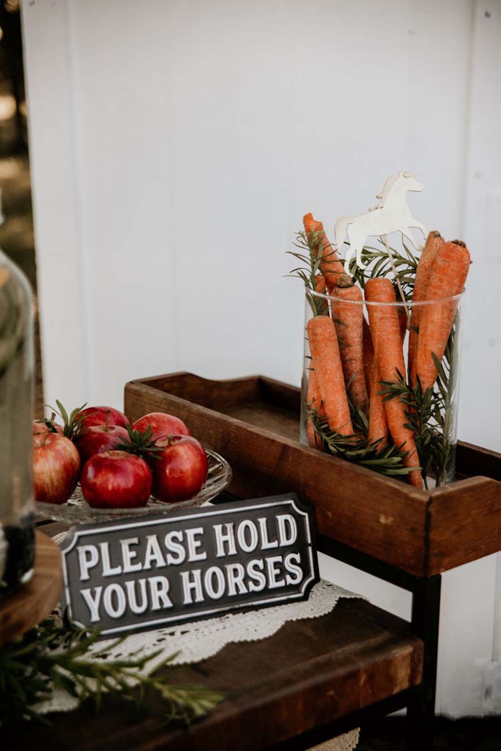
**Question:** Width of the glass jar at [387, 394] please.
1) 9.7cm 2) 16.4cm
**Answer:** 2

